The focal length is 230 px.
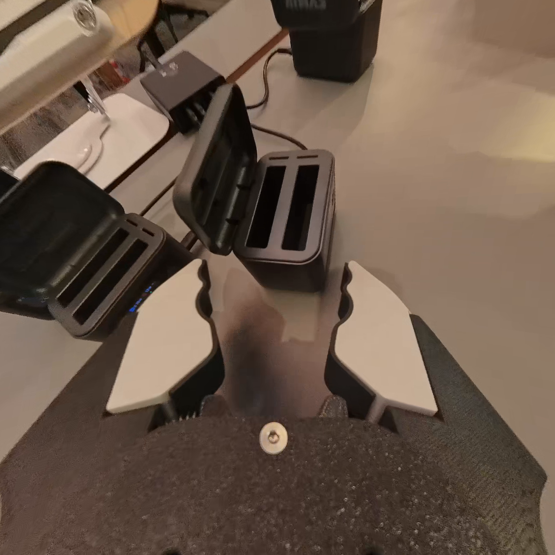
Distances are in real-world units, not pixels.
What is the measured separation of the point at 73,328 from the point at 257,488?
0.449 feet

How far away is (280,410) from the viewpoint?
133mm

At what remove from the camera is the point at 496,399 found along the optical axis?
0.371ft

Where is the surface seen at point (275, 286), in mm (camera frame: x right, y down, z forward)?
(-1, 5, 149)

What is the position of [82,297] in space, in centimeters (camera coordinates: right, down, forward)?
(-11.2, 1.2, 13.4)

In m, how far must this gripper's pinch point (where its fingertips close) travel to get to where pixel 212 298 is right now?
0.06

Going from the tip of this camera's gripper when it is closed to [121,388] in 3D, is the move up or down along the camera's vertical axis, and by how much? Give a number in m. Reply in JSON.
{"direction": "down", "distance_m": 0.039}

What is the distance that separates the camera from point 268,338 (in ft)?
0.49

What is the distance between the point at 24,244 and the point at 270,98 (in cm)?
24.9

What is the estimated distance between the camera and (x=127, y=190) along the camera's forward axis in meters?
0.24

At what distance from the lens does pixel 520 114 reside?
17.0cm

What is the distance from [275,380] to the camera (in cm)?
14.0

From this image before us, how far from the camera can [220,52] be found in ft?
1.03

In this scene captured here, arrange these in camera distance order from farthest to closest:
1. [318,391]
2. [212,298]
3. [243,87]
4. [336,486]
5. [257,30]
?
[257,30] > [243,87] > [212,298] > [318,391] > [336,486]

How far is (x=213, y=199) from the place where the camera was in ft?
0.36

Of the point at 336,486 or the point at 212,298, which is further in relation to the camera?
the point at 212,298

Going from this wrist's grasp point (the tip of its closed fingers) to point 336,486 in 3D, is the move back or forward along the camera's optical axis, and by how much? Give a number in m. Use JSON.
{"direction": "back", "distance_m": 0.101}

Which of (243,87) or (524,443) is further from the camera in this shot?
(243,87)

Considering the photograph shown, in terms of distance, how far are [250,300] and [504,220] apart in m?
0.17

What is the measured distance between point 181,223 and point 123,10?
0.488ft

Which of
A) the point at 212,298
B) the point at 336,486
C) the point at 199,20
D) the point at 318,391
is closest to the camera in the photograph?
the point at 336,486

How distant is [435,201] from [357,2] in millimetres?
157

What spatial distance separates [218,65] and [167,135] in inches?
4.96

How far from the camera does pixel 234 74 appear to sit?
0.29m

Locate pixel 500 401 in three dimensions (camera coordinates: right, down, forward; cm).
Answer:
(10.8, 6.0, 11.2)

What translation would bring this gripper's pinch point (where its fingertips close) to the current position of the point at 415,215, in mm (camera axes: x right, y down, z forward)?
(96, -33, 16)

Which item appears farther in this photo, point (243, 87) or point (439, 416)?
point (243, 87)
